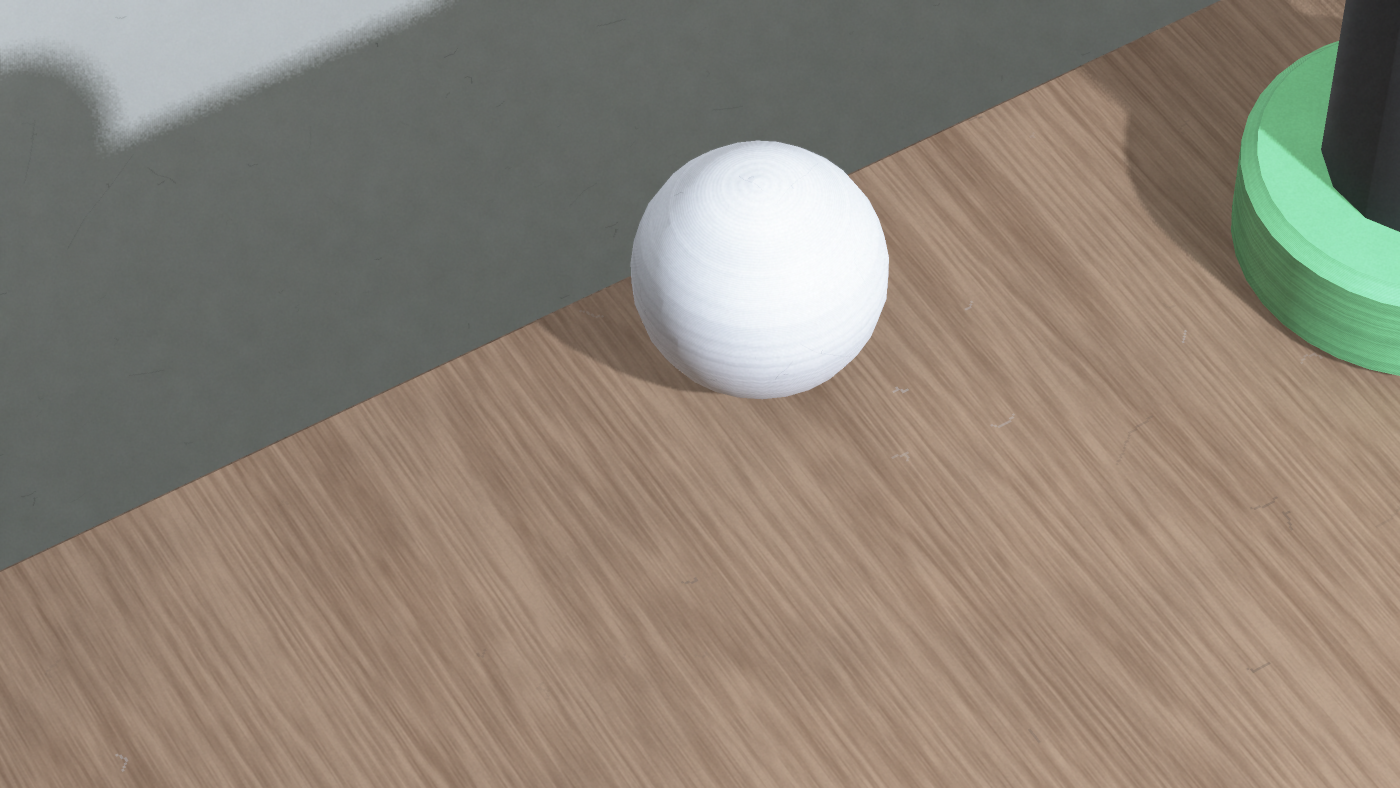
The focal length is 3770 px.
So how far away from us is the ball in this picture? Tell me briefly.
The depth at the ball is 94.0 centimeters.

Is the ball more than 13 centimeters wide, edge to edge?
Nope

